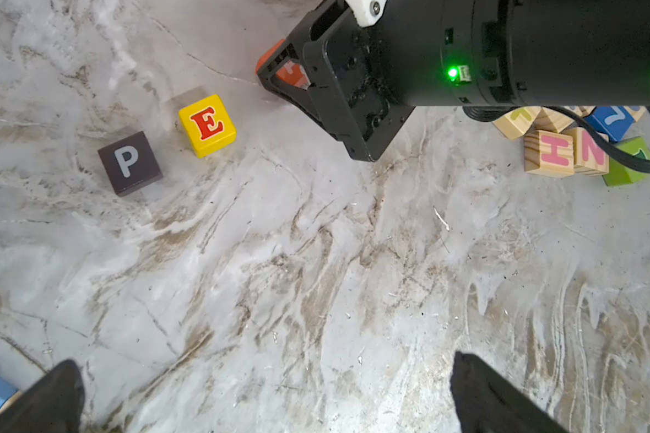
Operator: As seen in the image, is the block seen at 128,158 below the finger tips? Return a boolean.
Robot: false
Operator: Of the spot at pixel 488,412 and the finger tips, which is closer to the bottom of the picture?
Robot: the spot at pixel 488,412
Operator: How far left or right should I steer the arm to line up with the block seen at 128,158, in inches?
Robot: 3.5 inches left
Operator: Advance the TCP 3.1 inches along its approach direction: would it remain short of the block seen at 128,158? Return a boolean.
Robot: true
